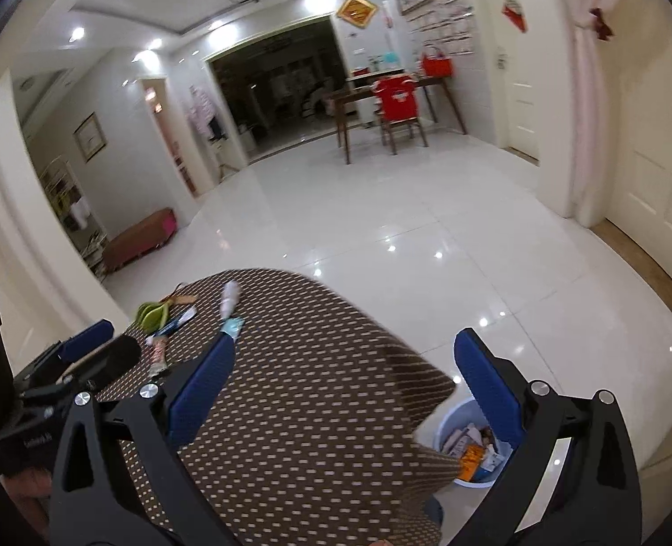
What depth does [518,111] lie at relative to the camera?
1.759 m

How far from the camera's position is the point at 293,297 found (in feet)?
1.172

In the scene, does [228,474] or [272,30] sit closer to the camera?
[228,474]

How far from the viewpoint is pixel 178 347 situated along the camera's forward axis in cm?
35.0

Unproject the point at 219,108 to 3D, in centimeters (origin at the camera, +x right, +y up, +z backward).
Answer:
(-195.5, 266.8, -365.5)

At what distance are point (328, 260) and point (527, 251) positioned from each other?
1.141 m

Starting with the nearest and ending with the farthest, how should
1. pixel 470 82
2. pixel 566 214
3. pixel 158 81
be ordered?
pixel 566 214 → pixel 470 82 → pixel 158 81

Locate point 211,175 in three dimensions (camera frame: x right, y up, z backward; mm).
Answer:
(-2050, 1563, -3970)

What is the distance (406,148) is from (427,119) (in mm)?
1263

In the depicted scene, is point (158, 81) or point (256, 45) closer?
point (158, 81)

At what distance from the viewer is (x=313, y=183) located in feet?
8.826

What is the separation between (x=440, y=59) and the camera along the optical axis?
222.2 centimetres

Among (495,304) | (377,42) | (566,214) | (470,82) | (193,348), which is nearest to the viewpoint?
(193,348)

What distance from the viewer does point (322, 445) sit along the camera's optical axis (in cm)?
20.5

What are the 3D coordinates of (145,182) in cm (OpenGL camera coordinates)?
(-241.3, 108.5, -271.4)

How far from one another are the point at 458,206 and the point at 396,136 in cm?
200.1

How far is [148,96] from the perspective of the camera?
2653mm

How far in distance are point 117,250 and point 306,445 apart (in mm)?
3876

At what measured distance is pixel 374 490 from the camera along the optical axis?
0.535ft

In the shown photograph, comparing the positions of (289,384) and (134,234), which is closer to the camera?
(289,384)

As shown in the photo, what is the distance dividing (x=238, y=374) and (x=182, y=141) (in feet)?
14.547

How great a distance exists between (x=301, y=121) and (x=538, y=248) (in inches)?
205.11

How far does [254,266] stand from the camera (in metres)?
1.857
